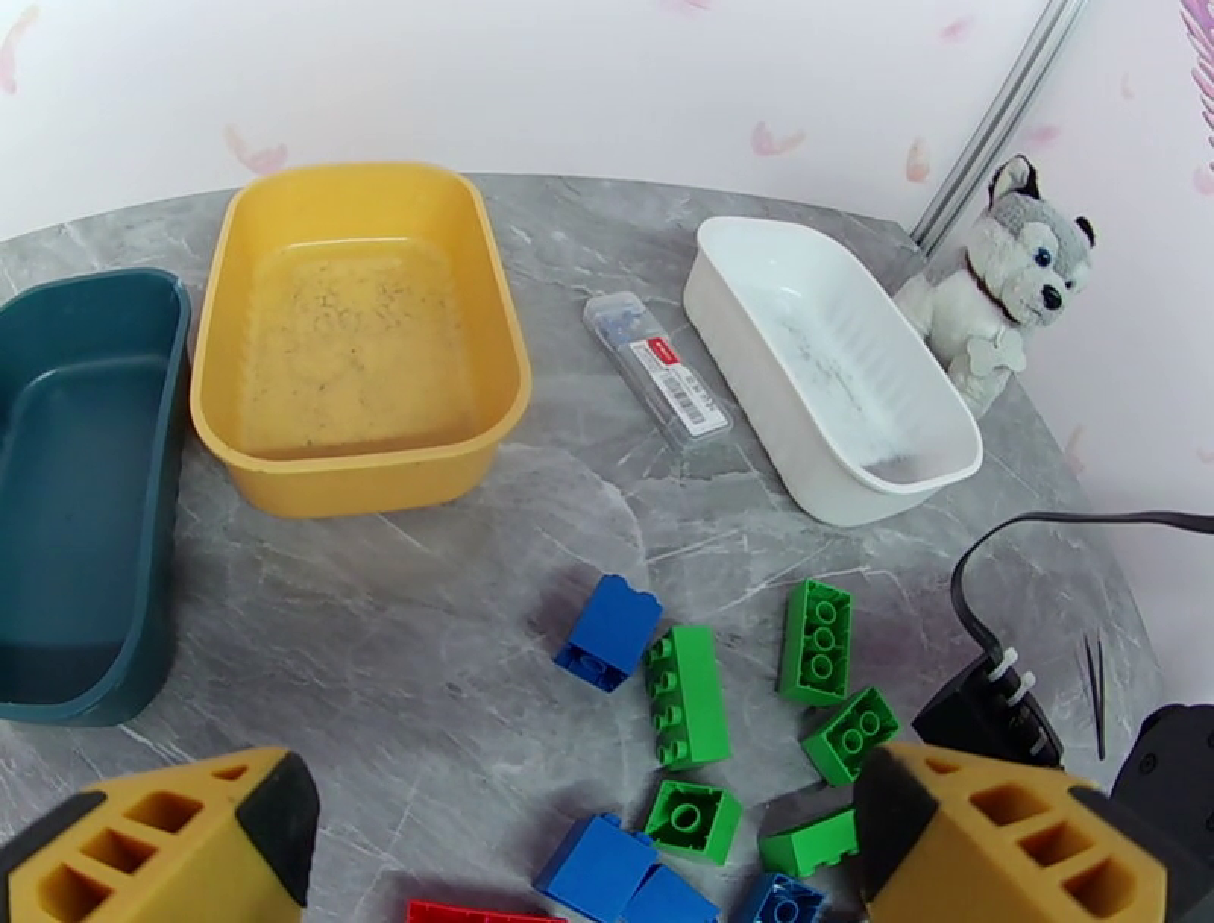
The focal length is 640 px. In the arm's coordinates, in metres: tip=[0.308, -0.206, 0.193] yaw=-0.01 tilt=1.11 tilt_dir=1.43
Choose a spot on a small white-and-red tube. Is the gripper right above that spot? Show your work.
Small white-and-red tube: pixel (662, 371)
Where the gripper would land: (478, 833)
Error right in the picture ≈ 0.090 m
Error up in the picture ≈ 0.266 m
Picture right, in the arm's axes = (cos(yaw), sin(yaw)) = (cos(-0.01), sin(-0.01)) = (1.000, -0.010)
Picture up, in the arm's axes = (-sin(yaw), cos(yaw)) = (0.010, 1.000)
Move = error right · picture right + error up · picture up = 0.090 · (1.000, -0.010) + 0.266 · (0.010, 1.000) = (0.093, 0.265) m
New position = tip + move = (0.308, -0.206) + (0.093, 0.265) = (0.401, 0.059) m
Length of the move = √(0.093² + 0.265²) = 0.281 m
Lined up (within 0.02 m)? 0.281 ≥ 0.02, so no
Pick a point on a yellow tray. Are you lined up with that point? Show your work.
Yellow tray: pixel (358, 343)
Where the gripper would land: (478, 833)
Error right in the picture ≈ -0.097 m
Error up in the picture ≈ 0.260 m
Picture right, in the arm's axes = (cos(yaw), sin(yaw)) = (cos(-0.01), sin(-0.01)) = (1.000, -0.010)
Picture up, in the arm's axes = (-sin(yaw), cos(yaw)) = (0.010, 1.000)
Move = error right · picture right + error up · picture up = -0.097 · (1.000, -0.010) + 0.260 · (0.010, 1.000) = (-0.094, 0.261) m
New position = tip + move = (0.308, -0.206) + (-0.094, 0.261) = (0.214, 0.055) m
Length of the move = √((-0.094)² + 0.261²) = 0.277 m
Lined up (within 0.02 m)? 0.277 ≥ 0.02, so no
